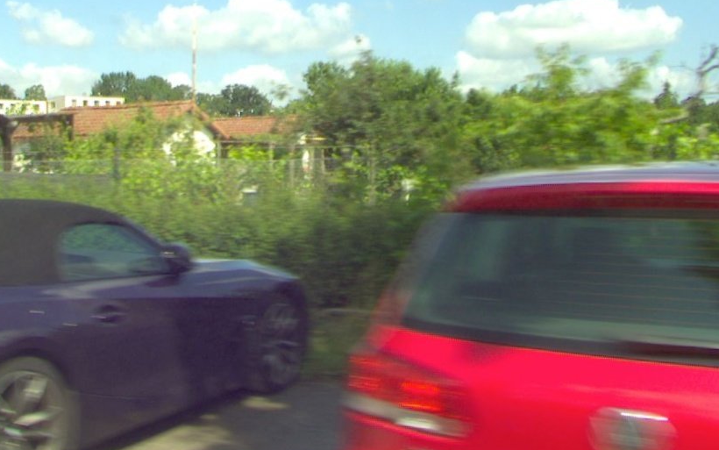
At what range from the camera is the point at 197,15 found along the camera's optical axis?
22.9m

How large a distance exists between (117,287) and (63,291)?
333mm

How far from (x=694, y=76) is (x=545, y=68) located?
4298 mm

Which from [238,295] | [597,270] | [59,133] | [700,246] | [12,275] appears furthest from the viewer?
[59,133]

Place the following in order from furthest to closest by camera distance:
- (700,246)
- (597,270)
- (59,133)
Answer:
1. (59,133)
2. (597,270)
3. (700,246)

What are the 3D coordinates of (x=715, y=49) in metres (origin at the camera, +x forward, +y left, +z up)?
(15.08, -5.58, 2.75)

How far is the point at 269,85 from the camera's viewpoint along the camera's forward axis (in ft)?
55.3

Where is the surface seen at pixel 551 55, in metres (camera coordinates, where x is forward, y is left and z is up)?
(11.65, -2.39, 2.11)

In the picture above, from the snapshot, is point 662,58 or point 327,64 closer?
point 662,58

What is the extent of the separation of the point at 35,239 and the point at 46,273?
0.60 feet

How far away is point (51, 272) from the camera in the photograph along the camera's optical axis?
4080mm

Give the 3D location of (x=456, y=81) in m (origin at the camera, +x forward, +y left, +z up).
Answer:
(39.94, -4.16, 6.23)

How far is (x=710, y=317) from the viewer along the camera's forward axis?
14.2 feet

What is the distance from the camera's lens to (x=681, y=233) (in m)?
2.25

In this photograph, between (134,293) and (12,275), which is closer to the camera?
(12,275)

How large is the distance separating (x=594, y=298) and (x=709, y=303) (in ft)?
3.19

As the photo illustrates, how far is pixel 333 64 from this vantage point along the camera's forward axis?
1615 inches

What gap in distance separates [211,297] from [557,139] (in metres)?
7.36

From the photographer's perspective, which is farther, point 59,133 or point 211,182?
point 59,133

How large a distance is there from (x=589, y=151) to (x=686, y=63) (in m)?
4.66

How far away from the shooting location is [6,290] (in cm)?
378

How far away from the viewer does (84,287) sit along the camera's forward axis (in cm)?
424

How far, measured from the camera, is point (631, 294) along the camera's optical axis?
359 centimetres
